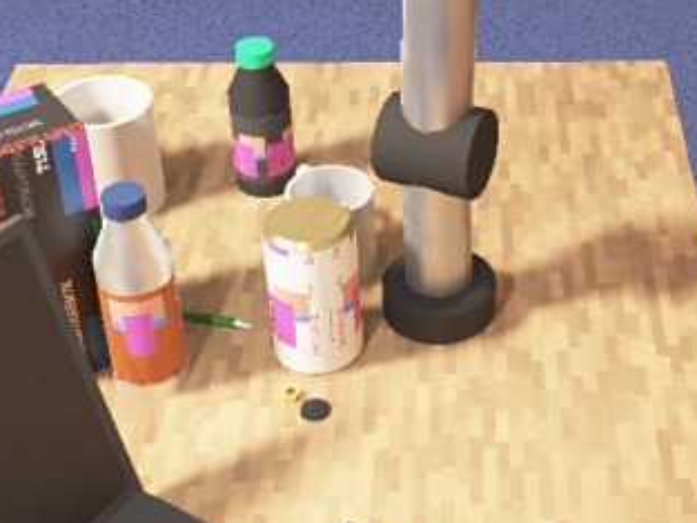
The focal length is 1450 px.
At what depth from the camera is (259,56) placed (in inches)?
47.42

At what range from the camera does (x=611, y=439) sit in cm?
102.0

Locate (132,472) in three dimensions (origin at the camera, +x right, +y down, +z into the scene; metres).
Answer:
(-0.140, 0.138, 0.989)

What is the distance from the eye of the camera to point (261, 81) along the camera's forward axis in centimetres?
121.6

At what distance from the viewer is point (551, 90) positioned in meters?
1.40

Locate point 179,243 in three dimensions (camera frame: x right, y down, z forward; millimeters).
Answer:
(-139, -16, 1232)

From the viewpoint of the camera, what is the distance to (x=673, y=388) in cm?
105.6

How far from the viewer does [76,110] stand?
126.4cm

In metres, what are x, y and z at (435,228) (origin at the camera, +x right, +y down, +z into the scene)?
(0.064, -0.024, 1.061)

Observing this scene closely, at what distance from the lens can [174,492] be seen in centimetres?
100.9

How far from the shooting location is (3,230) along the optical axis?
0.90 metres

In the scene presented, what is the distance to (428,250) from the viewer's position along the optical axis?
107.5 centimetres
